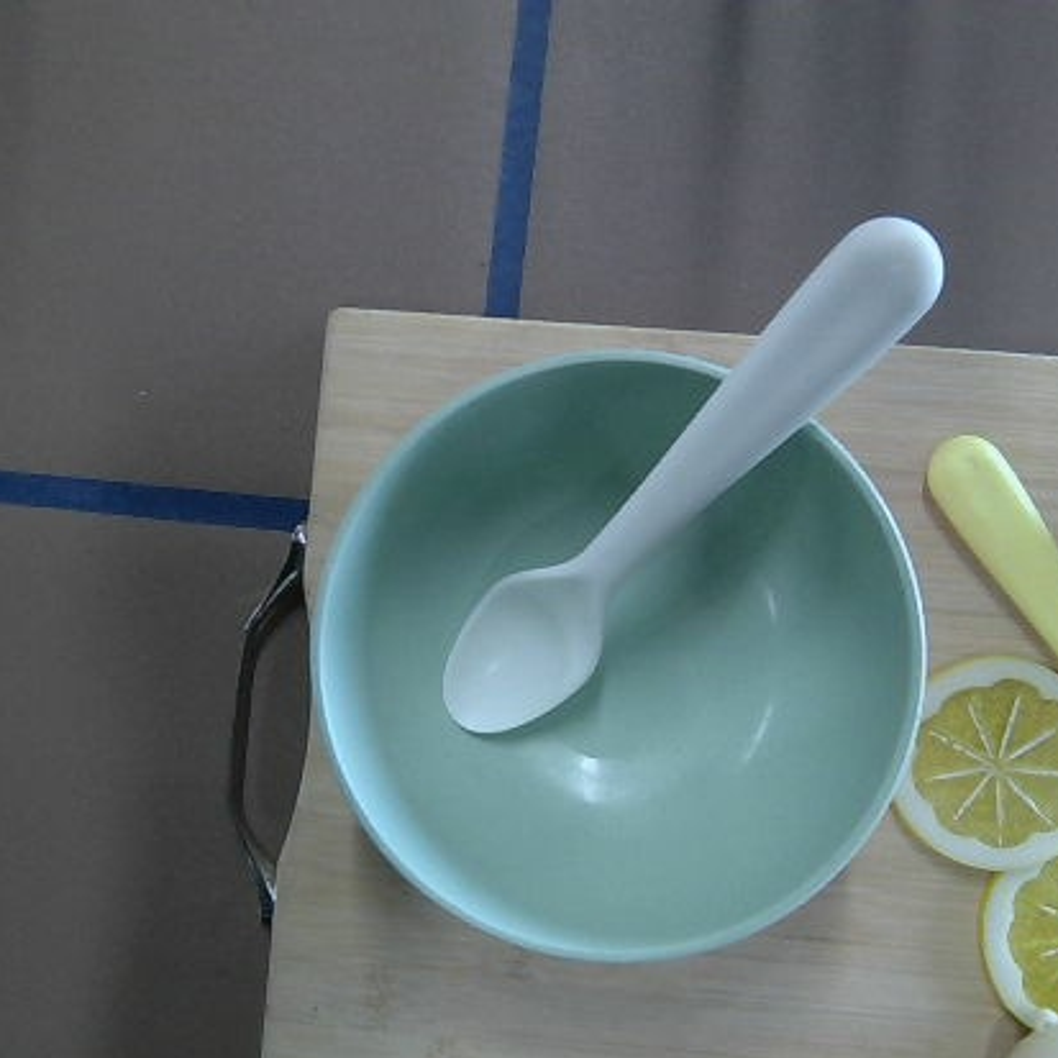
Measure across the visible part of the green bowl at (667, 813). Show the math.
Actual span ≈ 13.4 cm
Edges: (619, 352), (619, 959)
Apparent span = 959 - 352 = 607 px
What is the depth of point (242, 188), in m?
0.358
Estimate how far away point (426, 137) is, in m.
0.355
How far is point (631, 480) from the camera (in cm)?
30.5
